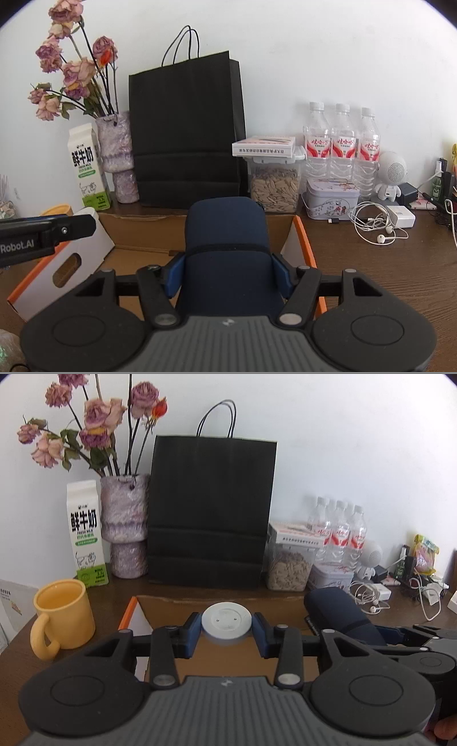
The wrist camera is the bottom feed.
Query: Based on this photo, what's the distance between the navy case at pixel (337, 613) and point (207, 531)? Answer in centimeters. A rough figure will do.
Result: 31 cm
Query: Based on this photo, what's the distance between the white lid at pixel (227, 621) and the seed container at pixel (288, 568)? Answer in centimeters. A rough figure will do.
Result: 36 cm
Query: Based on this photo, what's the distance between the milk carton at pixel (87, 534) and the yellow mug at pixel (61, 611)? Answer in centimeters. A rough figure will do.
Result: 21 cm
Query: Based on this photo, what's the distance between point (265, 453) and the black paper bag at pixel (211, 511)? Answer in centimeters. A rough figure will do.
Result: 16 cm
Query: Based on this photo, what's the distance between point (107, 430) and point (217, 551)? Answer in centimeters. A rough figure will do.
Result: 34 cm
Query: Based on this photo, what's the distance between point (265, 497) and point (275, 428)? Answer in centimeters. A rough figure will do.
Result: 22 cm
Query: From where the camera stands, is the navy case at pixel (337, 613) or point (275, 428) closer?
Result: The navy case at pixel (337, 613)
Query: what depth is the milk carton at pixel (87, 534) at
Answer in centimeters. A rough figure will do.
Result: 38 cm
